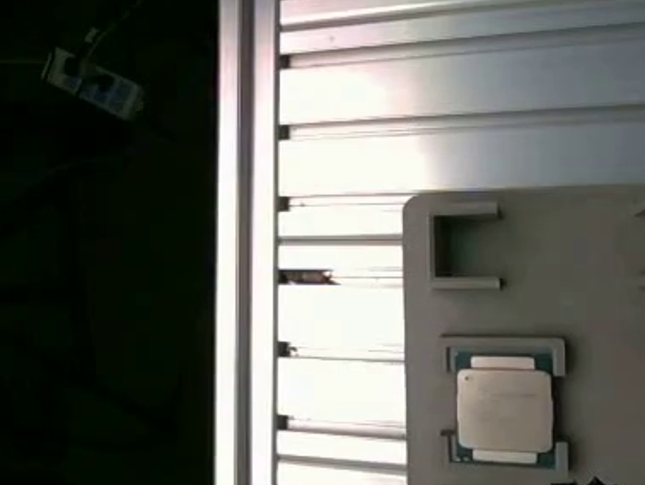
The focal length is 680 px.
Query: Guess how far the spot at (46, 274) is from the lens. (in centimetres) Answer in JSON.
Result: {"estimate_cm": 147.1}
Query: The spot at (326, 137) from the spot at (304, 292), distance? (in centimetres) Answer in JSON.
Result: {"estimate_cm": 8.3}
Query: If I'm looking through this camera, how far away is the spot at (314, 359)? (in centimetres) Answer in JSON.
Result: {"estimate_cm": 35.5}
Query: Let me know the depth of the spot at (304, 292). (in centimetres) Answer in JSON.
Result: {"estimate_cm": 35.9}
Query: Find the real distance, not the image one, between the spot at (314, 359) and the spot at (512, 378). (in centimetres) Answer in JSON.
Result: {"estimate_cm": 10.1}
